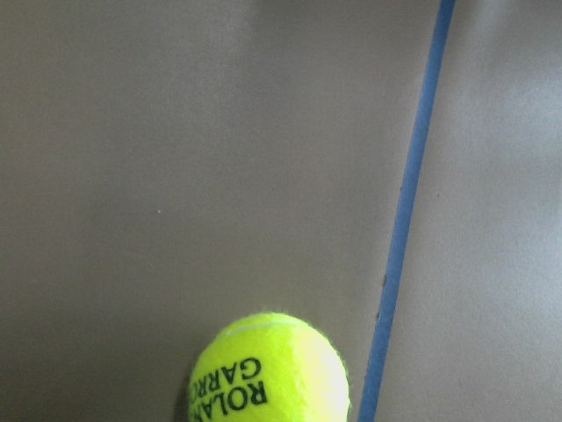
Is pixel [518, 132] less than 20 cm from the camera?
nope

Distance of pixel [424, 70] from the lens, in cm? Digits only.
26

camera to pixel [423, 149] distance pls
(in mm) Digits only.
257

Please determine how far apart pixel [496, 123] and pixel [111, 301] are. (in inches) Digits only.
10

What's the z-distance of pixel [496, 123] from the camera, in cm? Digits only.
28

